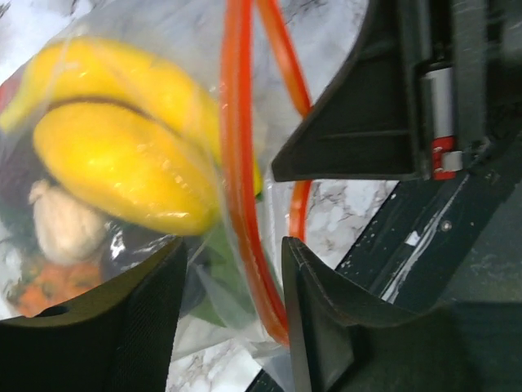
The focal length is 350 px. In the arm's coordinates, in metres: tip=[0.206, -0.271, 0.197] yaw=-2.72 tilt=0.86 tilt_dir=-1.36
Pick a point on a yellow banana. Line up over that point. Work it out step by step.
Yellow banana: pixel (122, 155)
Spot straight below the gripper: (209, 225)
Error right in the image: about -0.051 m
Error up in the image: about 0.043 m
Image right, in the arm's axes = (cos(yaw), sin(yaw)) = (cos(-2.72), sin(-2.72)) = (-0.912, -0.409)
Image up, in the arm's axes = (-sin(yaw), cos(yaw)) = (0.409, -0.912)
Move = error right * image right + error up * image up = -0.051 * (-0.912, -0.409) + 0.043 * (0.409, -0.912) = (0.064, -0.018) m
New position = tip + move = (0.206, -0.271) + (0.064, -0.018) = (0.270, -0.289) m
Length of the move = sqrt(0.064^2 + (-0.018)^2) = 0.066 m
Lined up before the move (within 0.02 m)? 0.066 >= 0.02, so no
